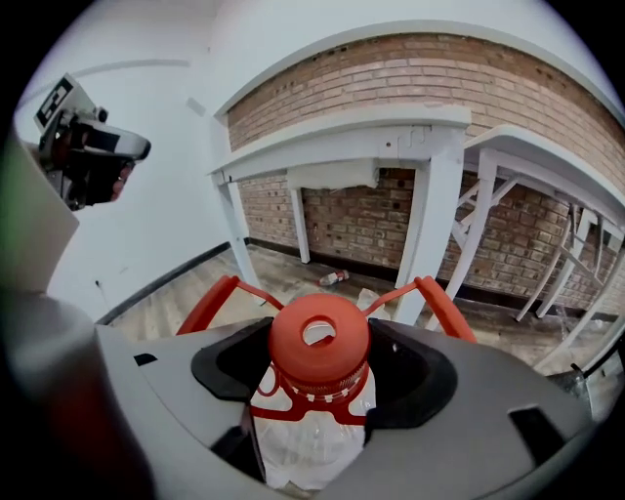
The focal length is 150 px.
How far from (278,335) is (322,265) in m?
1.07

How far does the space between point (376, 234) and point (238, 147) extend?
1412mm

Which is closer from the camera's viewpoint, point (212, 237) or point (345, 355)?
point (345, 355)

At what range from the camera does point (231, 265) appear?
4.095ft

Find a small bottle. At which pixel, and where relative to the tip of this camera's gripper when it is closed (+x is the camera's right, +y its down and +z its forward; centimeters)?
[336, 276], offset (12.1, 12.6, 83.1)

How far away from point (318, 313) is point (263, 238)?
151.6 cm

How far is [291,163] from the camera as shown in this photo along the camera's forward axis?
0.969 ft

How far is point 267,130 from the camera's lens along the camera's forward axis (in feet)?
2.90

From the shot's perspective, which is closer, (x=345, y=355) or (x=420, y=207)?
(x=345, y=355)

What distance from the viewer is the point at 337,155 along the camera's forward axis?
0.788ft

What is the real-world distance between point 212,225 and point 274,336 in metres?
1.71

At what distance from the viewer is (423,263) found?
242 mm

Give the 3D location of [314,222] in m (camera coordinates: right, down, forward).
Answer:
(-0.027, -0.194, 1.033)

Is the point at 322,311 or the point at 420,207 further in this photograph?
the point at 420,207

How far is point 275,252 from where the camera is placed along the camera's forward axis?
4.605 feet

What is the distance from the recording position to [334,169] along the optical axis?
22.99 inches

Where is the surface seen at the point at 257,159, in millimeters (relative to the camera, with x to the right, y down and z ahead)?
(-162, -237, 336)

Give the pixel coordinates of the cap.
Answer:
(320,342)

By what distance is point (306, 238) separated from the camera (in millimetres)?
1111
